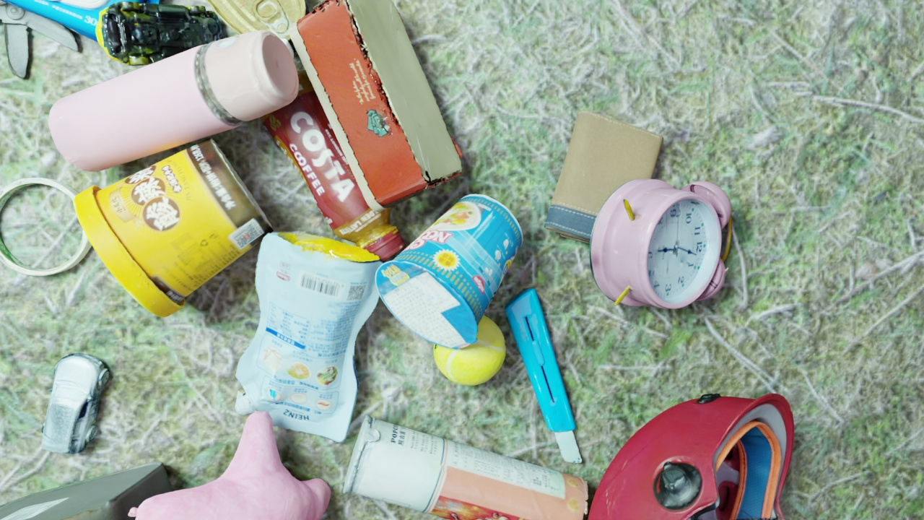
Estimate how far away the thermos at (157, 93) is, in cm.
53.3
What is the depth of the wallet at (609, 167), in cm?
61.6
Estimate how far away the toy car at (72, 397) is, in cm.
58.7
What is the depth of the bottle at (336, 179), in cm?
57.9
